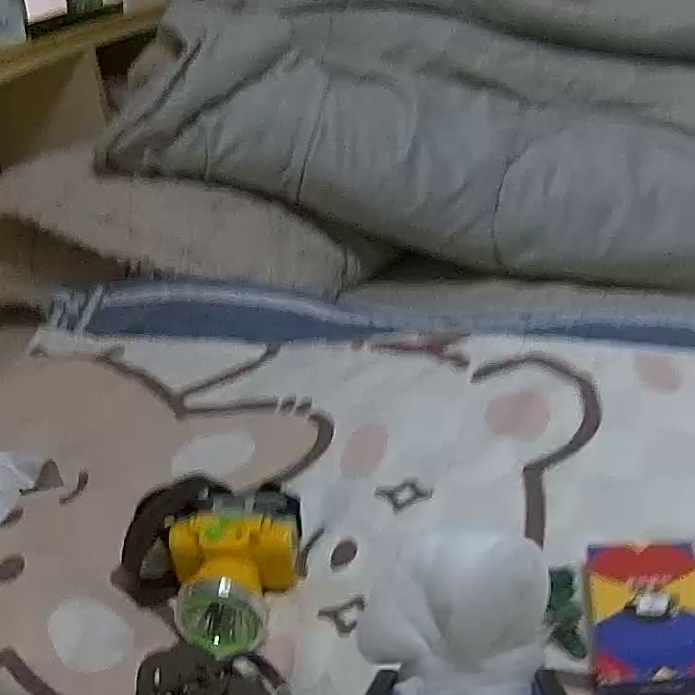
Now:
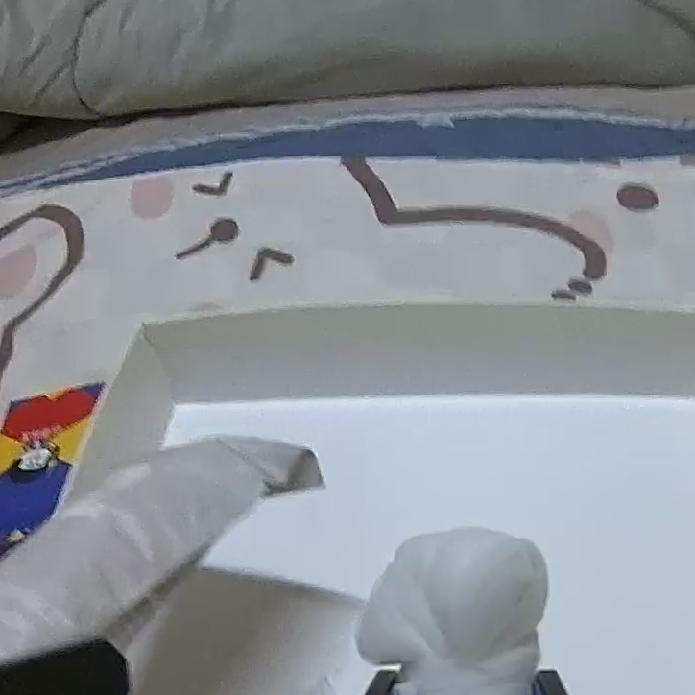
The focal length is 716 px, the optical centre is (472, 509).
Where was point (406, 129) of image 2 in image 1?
out of view
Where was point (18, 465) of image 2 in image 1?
[634, 608]
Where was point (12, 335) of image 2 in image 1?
[541, 477]
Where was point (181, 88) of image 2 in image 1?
[604, 262]
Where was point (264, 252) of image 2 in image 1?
out of view
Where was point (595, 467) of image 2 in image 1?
out of view
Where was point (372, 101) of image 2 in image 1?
out of view
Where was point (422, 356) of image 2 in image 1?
out of view
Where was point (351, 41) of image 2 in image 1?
out of view
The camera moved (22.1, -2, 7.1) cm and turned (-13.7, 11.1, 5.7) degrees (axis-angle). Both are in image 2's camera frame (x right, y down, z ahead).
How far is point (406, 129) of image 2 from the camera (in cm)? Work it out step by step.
In image 1: out of view, so can't triangulate
Depth ≈ 44.8 cm
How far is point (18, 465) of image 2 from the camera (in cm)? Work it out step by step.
In image 1: (634, 608)
Lens distortion: too large to triangulate
Depth ≈ 28.2 cm
